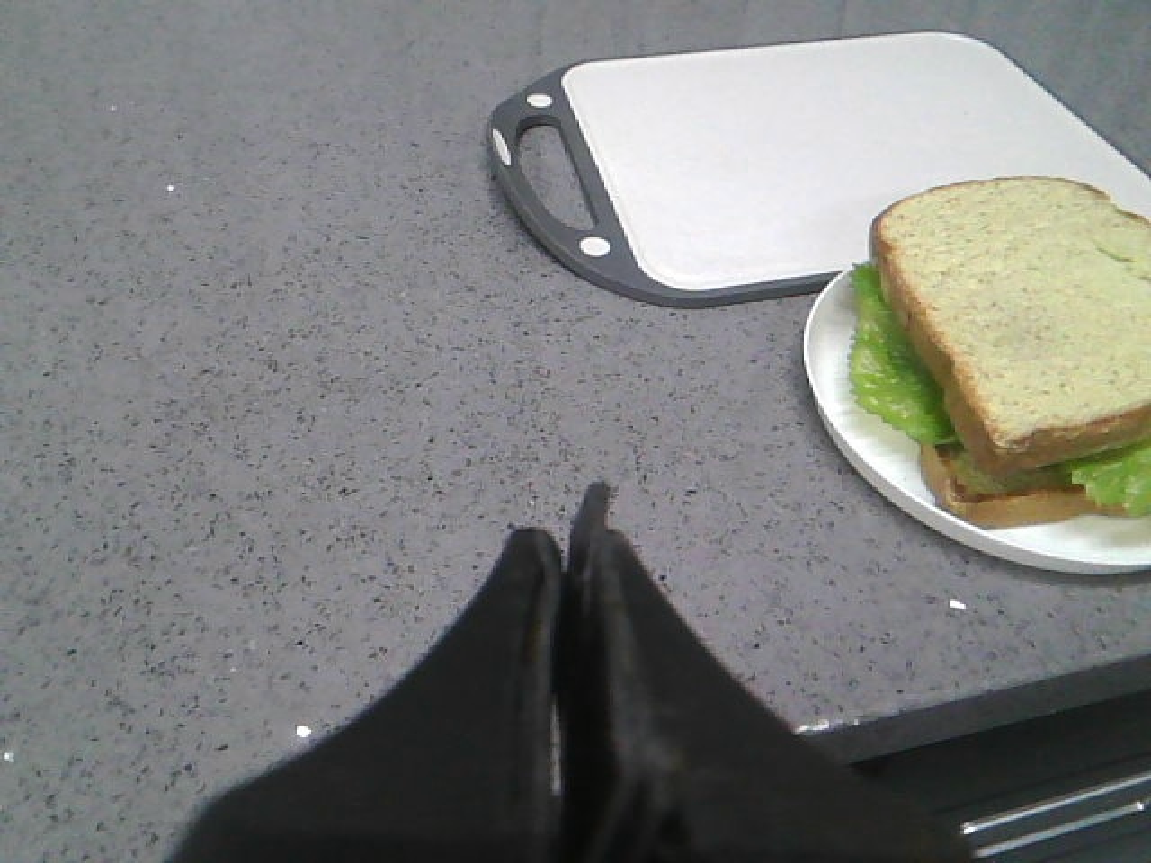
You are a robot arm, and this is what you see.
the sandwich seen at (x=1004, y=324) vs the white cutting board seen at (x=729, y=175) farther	the white cutting board
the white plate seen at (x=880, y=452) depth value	35.8 cm
